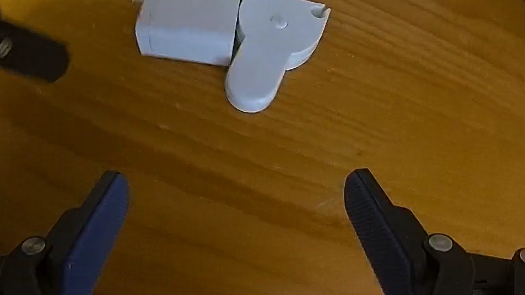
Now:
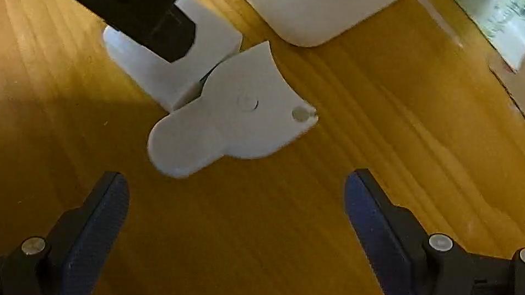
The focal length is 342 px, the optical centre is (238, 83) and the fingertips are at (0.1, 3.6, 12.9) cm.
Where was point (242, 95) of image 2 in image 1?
[273, 19]
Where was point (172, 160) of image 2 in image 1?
[256, 94]
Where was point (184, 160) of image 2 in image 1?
[264, 90]
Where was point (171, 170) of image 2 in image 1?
[256, 104]
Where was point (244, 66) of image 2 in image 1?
out of view
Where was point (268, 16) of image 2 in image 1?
out of view
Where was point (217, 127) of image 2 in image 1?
[272, 51]
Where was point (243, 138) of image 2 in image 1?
[291, 51]
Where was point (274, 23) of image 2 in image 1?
out of view
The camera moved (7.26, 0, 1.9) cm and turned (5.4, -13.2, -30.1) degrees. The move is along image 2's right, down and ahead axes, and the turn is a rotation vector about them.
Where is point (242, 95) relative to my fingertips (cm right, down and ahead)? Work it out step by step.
In image 1: (273, 19)
Lens distortion: small
Without the rotation = (273, 19) rotated by (-5.4, 13.2, 30.1) degrees = (373, 96)
Disparity in x = 373 - 242 = 131 px
Pixels from centre = 373 - 238 = 135 px
Depth = (focal length · move right - pixels from centre · move ahead) / disparity = (342 · 7.26 - 135 · 1.9) / 131 = (2482.92 - 256.5) / 131 = 2226.42 / 131 = 17.0 cm
Right of the camera = (x - centre x) · depth / focal length = (242 - 238) · 17.0 / 342 = 0.2 cm
Down from the camera = (y - centre y) · depth / focal length = (95 - 83) · 17.0 / 342 = 0.6 cm
Offset = (right, down, depth) - fingertips = (0.2, 0.6, 17.0) - (0.1, 3.6, 12.9) = (0.1, -3.0, 4.1) cm
Is that point where the fingertips would close? no
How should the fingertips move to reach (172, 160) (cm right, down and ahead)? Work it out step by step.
In image 1: (256, 94)
Lens distortion: small
Without the rotation = (256, 94) rotated by (-5.4, 13.2, 30.1) degrees = (317, 155)
Disparity in x = 317 - 172 = 145 px
Pixels from centre = 317 - 238 = 79 px
Depth = (focal length · move right - pixels from centre · move ahead) / disparity = (342 · 7.26 - 79 · 1.9) / 145 = (2482.92 - 150.1) / 145 = 2332.82 / 145 = 16.1 cm
Right of the camera = (x - centre x) · depth / focal length = (172 - 238) · 16.1 / 342 = -3.1 cm
Down from the camera = (y - centre y) · depth / focal length = (160 - 83) · 16.1 / 342 = 3.6 cm
Offset = (right, down, depth) - fingertips = (-3.1, 3.6, 16.1) - (0.1, 3.6, 12.9) = (-3.2, 0.0, 3.2) cm
Is that point where the fingertips would close? no
